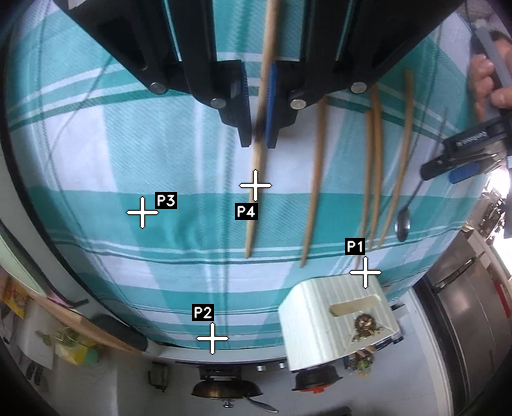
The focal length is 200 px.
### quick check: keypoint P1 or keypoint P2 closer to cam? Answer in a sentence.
Of keypoint P2 and keypoint P1, the one nearer the lens is keypoint P1.

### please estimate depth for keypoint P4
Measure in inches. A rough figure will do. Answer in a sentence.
In this image, the depth of keypoint P4 is roughly 6 inches.

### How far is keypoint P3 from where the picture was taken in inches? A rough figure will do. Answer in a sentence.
In camera coordinates, keypoint P3 has a depth of 6 inches.

